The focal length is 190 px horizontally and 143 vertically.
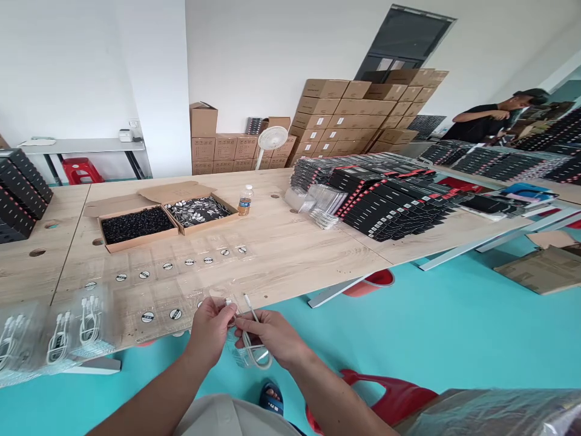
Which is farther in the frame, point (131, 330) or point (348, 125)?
point (348, 125)

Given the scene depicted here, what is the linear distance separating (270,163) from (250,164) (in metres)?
0.462

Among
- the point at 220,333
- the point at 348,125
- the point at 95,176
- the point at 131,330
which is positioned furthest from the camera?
the point at 348,125

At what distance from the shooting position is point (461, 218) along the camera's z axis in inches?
61.97

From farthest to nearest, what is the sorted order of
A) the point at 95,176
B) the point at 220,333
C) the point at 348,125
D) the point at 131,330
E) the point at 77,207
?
1. the point at 348,125
2. the point at 95,176
3. the point at 77,207
4. the point at 131,330
5. the point at 220,333

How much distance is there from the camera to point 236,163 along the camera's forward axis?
2.684 metres

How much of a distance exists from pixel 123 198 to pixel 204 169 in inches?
71.55

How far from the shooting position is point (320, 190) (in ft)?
3.681

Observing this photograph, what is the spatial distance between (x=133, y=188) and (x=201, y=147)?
1518 mm

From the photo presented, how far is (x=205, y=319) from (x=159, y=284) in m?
0.373

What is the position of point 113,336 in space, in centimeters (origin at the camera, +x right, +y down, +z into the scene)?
(-45.8, 43.4, 39.9)

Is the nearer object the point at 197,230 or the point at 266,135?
the point at 197,230

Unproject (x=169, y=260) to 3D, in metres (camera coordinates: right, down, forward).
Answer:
(-0.440, 0.217, 0.634)

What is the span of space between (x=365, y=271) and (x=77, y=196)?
1554 mm

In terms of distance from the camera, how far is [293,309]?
139.7 centimetres

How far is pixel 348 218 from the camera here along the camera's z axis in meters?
1.191

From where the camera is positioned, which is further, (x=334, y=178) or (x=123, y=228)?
(x=334, y=178)

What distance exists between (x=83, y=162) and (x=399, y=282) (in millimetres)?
3611

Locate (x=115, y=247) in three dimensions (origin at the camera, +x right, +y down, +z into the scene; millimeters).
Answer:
(-662, 163, 581)

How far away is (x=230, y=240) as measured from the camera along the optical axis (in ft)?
2.704

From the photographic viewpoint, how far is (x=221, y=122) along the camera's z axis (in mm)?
2311

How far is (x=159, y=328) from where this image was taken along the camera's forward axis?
17.88 inches

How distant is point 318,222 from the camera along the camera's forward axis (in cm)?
112.8
